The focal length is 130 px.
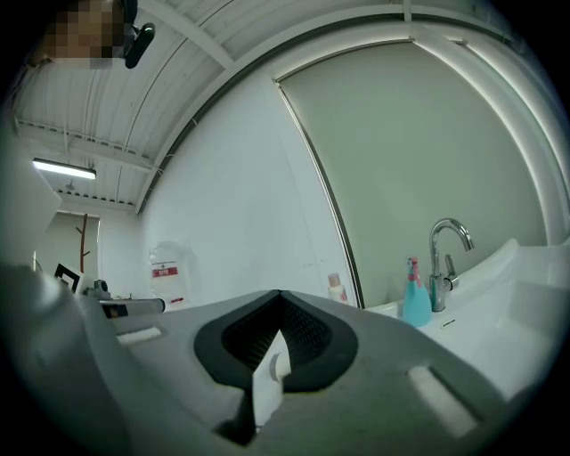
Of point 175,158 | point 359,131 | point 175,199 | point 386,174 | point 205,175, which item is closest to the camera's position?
point 386,174

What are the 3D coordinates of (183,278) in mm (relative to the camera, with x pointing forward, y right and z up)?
(895, -801, -409)

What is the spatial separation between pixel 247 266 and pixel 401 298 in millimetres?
689

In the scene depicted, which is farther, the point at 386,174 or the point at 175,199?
the point at 175,199

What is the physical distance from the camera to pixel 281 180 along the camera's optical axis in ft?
1.818

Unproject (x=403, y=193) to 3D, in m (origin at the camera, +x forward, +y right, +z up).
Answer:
(0.437, 0.490, 0.139)

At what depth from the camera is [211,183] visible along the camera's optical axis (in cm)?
82.9

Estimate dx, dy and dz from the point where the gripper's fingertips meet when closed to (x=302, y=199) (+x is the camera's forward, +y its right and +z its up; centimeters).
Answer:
(39.4, 7.7, 16.1)

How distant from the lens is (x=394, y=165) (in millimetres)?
454

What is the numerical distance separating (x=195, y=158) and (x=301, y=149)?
108.7 cm

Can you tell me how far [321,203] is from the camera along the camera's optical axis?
1.519ft

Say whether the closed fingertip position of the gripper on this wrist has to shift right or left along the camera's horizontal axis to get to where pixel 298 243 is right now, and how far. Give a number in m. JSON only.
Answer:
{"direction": "right", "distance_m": 0.063}

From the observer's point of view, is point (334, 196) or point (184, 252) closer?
point (334, 196)

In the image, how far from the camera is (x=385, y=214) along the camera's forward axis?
47.0 cm

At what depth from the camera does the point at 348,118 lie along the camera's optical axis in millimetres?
558

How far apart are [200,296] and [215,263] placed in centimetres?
33.5

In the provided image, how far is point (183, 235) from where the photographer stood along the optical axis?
0.997 m

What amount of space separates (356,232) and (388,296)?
0.303 metres

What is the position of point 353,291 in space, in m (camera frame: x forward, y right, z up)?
(0.393, 0.230, -0.214)

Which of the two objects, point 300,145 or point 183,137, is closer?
point 300,145

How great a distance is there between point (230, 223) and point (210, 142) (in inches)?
31.11

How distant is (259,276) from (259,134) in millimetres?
736

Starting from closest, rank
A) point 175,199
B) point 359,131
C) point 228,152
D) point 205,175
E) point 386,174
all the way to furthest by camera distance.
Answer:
1. point 386,174
2. point 359,131
3. point 228,152
4. point 205,175
5. point 175,199

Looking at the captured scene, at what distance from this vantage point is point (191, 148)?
3.699ft

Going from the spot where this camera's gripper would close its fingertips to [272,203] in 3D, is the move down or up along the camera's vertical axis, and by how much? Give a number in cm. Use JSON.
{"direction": "up", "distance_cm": 15.6}

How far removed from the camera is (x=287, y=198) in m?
0.534

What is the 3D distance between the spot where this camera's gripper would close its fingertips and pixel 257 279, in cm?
51.5
